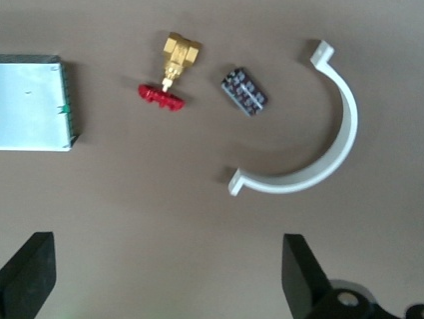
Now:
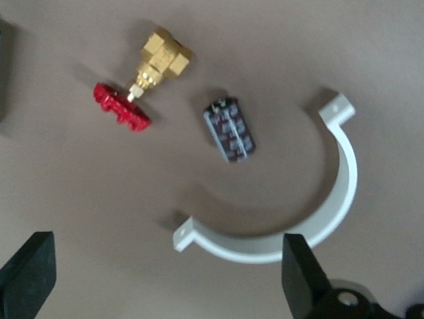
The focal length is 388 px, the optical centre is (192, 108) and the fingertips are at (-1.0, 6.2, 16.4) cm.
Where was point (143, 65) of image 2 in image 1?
[167, 63]
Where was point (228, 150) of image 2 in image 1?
[246, 107]
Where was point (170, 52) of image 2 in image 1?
[183, 48]
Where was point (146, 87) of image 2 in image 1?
[173, 78]
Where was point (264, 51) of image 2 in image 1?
[253, 26]
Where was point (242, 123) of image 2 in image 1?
[251, 84]
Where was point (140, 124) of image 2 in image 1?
[176, 106]
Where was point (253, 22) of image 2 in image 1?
[238, 7]
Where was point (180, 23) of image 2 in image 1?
[185, 25]
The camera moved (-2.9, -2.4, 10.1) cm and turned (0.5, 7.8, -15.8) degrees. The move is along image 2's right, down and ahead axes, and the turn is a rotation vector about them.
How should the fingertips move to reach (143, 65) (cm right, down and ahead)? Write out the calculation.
Match in image 1: (167, 63)
Lens distortion: small
Without the rotation = (167, 63) rotated by (-0.5, -7.8, 15.8) degrees = (127, 53)
Disparity in x = 127 − 143 = -16 px
Pixels from centre = 127 − 192 = -65 px
Depth = (focal length × move right − pixels from centre × move ahead) / disparity = (388 × (-2.9) − (-65) × 10.1) / (-16) = (-1125.2 − (-656.5)) / (-16) = -468.7 / (-16) = 29.3 cm
Right of the camera = (x − centre x) × depth / focal length = (143 − 192) × 29.3 / 388 = -3.7 cm
Down from the camera = (y − centre y) × depth / focal length = (65 − 108) × 29.3 / 388 = -3.2 cm
From the fingertips = (right, down, depth) − fingertips = (-3.7, -3.2, 29.3) − (-1.0, 6.2, 16.4) = (-2.7, -9.4, 12.9) cm
Between the fingers? no
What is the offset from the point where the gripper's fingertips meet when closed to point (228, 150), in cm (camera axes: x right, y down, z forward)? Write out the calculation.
Match in image 1: (246, 107)
Lens distortion: small
Without the rotation = (246, 107) rotated by (-0.5, -7.8, 15.8) degrees = (191, 118)
Disparity in x = 191 − 228 = -37 px
Pixels from centre = 191 − 192 = -1 px
Depth = (focal length × move right − pixels from centre × move ahead) / disparity = (388 × (-2.9) − (-1) × 10.1) / (-37) = (-1125.2 − (-10.1)) / (-37) = -1115.1 / (-37) = 30.1 cm
Right of the camera = (x − centre x) × depth / focal length = (228 − 192) × 30.1 / 388 = 2.8 cm
Down from the camera = (y − centre y) × depth / focal length = (150 − 108) × 30.1 / 388 = 3.3 cm
From the fingertips = (right, down, depth) − fingertips = (2.8, 3.3, 30.1) − (-1.0, 6.2, 16.4) = (3.8, -2.9, 13.7) cm
Between the fingers? no
